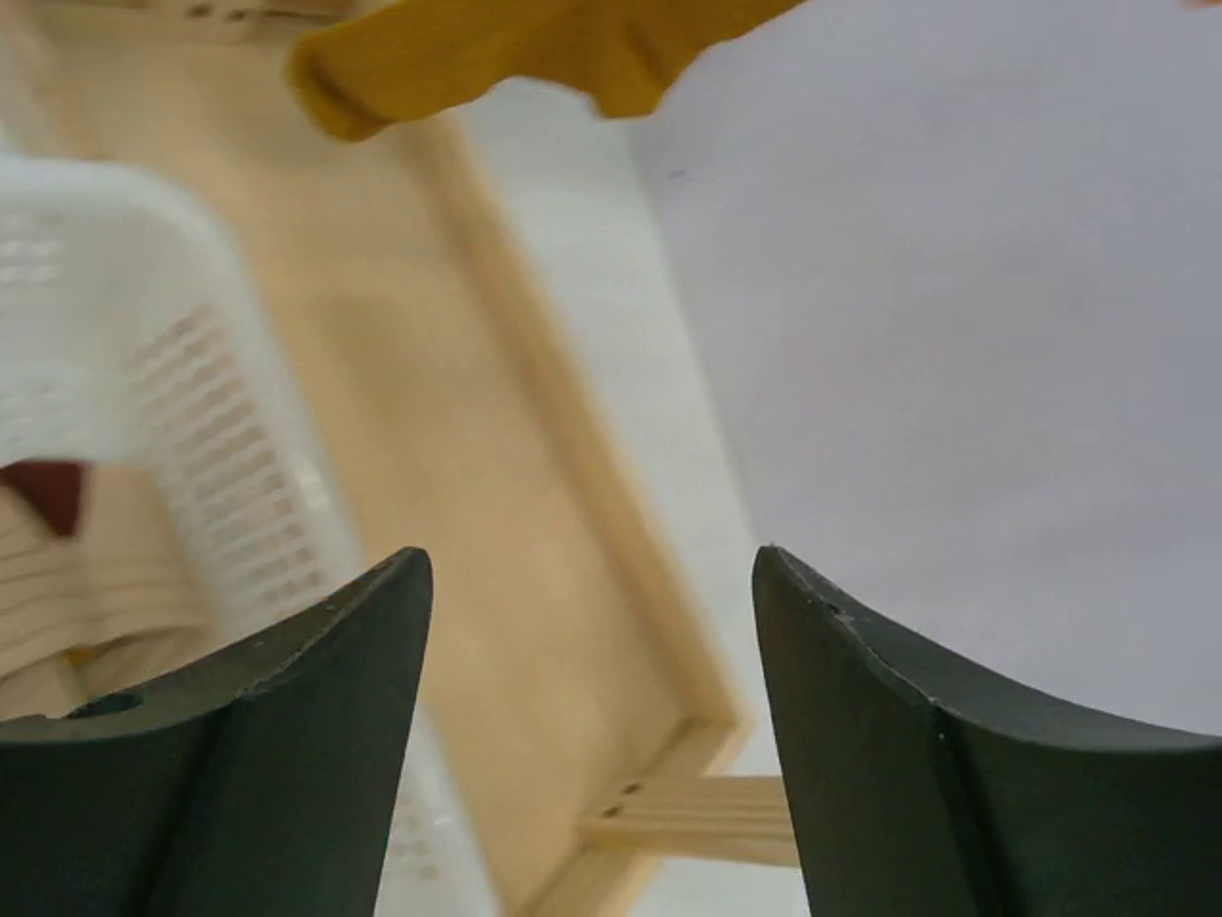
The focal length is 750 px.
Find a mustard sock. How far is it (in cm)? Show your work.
Pixel: (413, 58)
Endpoints: (289, 78), (722, 41)
Size in the image = √((722 - 289)² + (78 - 41)²) = 435 px
True size ≈ 17.5 cm
Depth = focal length × true size / size in the image = 750 × 17.5 / 435 = 30.2 cm
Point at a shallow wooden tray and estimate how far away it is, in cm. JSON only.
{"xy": [575, 677], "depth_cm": 48.3}
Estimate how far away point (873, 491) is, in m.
0.603
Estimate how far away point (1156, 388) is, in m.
0.472
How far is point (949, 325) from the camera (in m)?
0.547
